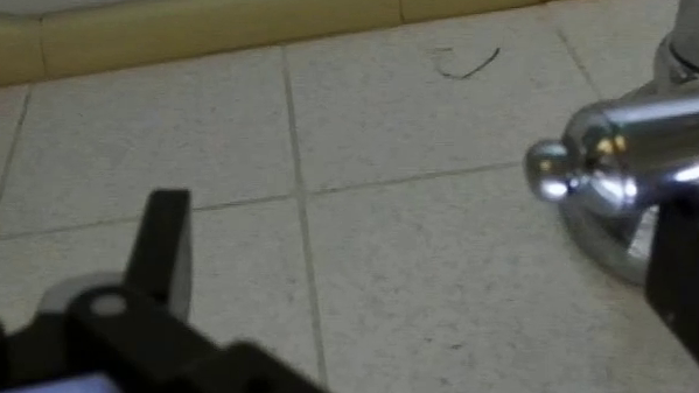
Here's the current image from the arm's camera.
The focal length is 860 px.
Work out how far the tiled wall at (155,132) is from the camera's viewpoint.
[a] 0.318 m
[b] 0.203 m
a
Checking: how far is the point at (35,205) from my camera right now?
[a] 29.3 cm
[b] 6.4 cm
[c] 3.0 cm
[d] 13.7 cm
a
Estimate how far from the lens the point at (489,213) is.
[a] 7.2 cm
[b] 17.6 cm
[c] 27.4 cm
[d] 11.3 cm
c
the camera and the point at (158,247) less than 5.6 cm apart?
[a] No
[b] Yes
a
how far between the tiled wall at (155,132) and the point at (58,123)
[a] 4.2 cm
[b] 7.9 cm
a
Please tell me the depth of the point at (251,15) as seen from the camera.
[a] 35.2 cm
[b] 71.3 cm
a
